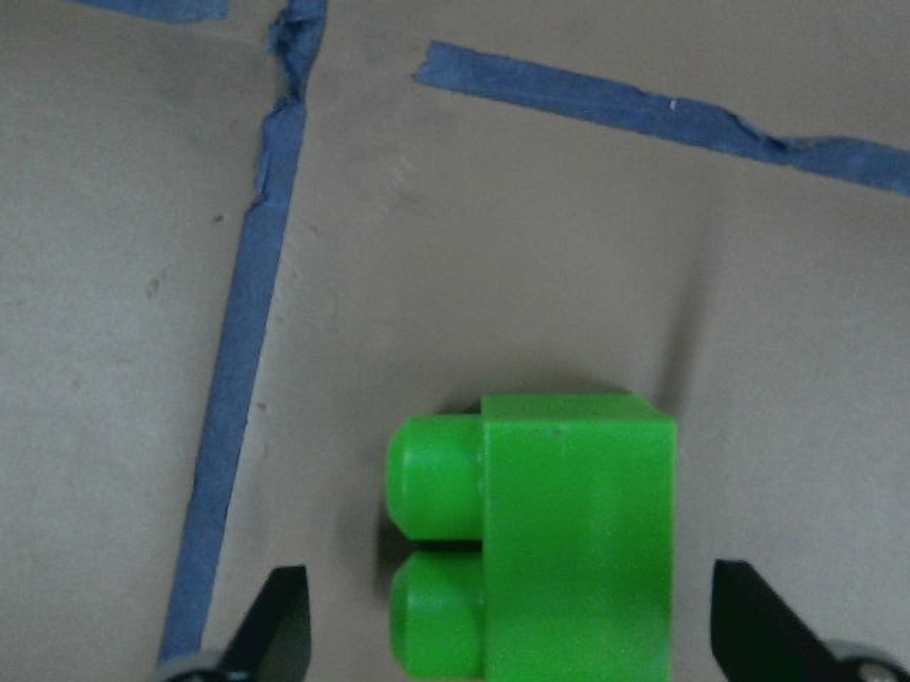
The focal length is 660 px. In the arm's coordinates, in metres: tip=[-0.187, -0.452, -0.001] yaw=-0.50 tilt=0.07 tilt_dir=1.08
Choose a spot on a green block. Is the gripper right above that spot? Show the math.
Green block: at (558, 479)
Where the gripper would land: (506, 578)
Offset right in the picture ≈ 0.009 m
Offset up in the picture ≈ 0.032 m
Picture right, in the arm's axes = (cos(yaw), sin(yaw)) = (cos(-0.50), sin(-0.50)) = (0.878, -0.479)
Picture up, in the arm's axes = (-sin(yaw), cos(yaw)) = (0.479, 0.878)
Move = offset right * picture right + offset up * picture up = 0.009 * (0.878, -0.479) + 0.032 * (0.479, 0.878) = (0.023, 0.024) m
New position = tip + move = (-0.187, -0.452) + (0.023, 0.024) = (-0.164, -0.428) m
Length of the move = sqrt(0.023^2 + 0.024^2) = 0.033 m
Lined up (within 0.02 m)? 0.033 >= 0.02, so no
